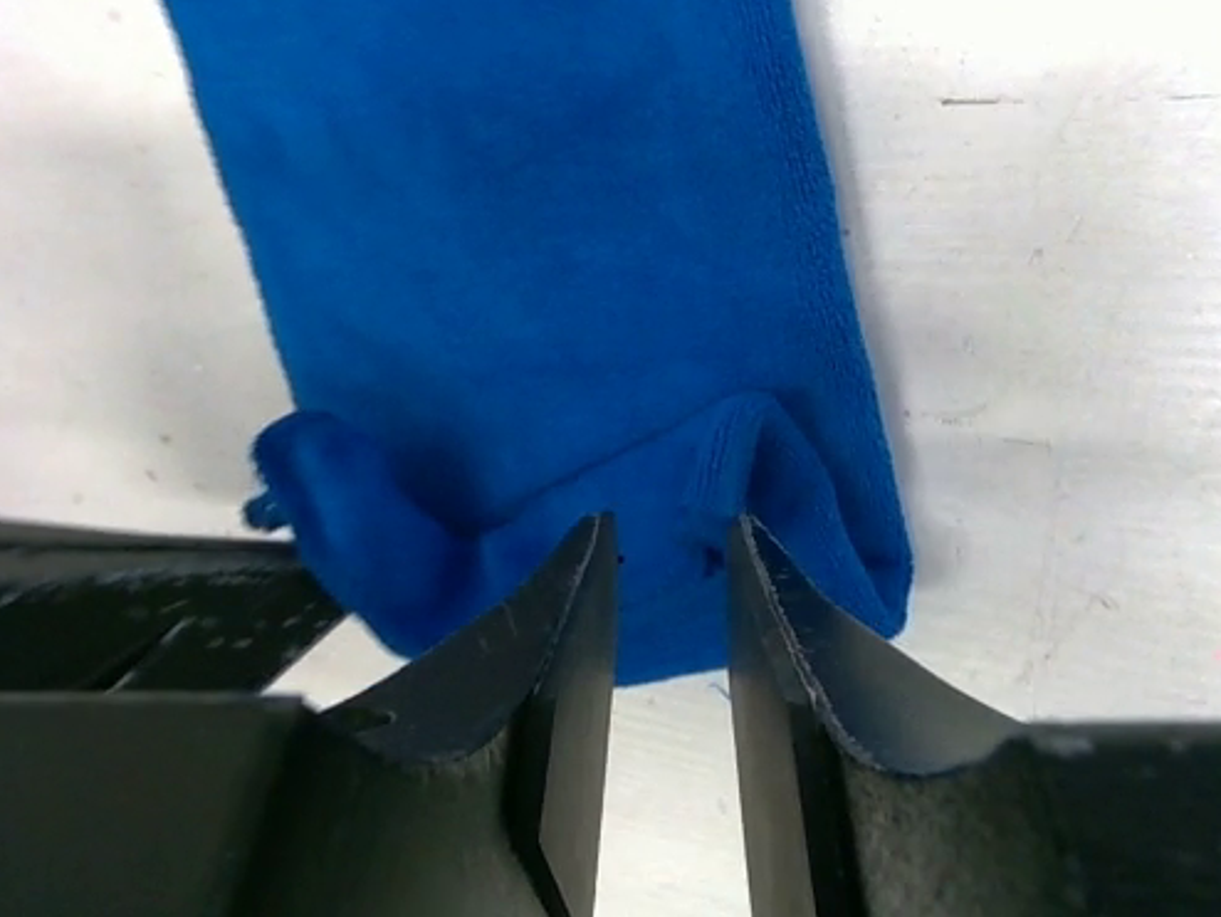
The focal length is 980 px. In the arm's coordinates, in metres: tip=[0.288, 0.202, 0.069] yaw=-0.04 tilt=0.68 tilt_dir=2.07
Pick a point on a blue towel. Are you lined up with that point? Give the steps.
Blue towel: pixel (495, 67)
Spot straight below the gripper: (742, 468)
Error right in the image ≈ -0.059 m
Error up in the image ≈ 0.072 m
Image right, in the arm's axes = (cos(yaw), sin(yaw)) = (cos(-0.04), sin(-0.04)) = (0.999, -0.040)
Image up, in the arm's axes = (-sin(yaw), cos(yaw)) = (0.040, 0.999)
Move = error right × image right + error up × image up = -0.059 × (0.999, -0.040) + 0.072 × (0.040, 0.999) = (-0.056, 0.074) m
Goal = tip + move = (0.288, 0.202) + (-0.056, 0.074) = (0.232, 0.276) m
Length of the move = √((-0.056)² + 0.074²) = 0.093 m
Lined up (within 0.02 m)? 0.093 ≥ 0.02, so no
